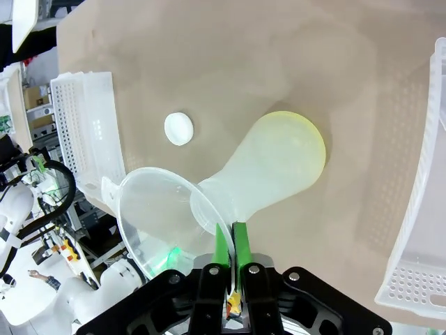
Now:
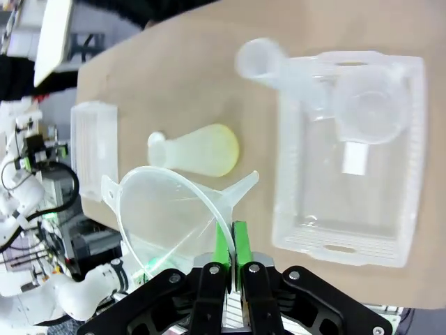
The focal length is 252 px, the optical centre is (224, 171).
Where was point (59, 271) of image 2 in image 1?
[68, 245]
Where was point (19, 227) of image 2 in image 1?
[12, 248]
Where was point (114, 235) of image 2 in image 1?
hidden
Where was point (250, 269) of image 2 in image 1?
on the gripper
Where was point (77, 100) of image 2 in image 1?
[59, 65]
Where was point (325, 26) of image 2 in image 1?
out of view
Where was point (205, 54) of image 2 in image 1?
out of view
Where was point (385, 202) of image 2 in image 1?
out of view
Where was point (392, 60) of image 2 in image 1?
out of view
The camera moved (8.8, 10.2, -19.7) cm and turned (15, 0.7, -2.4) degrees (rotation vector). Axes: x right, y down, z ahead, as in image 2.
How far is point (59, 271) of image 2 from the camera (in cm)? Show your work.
In image 1: (68, 245)
Lens distortion: too large to triangulate
Depth by eye ~ 155.5 cm
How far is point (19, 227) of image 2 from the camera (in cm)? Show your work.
In image 1: (12, 248)
Lens distortion: too large to triangulate
Depth by eye ~ 57.1 cm
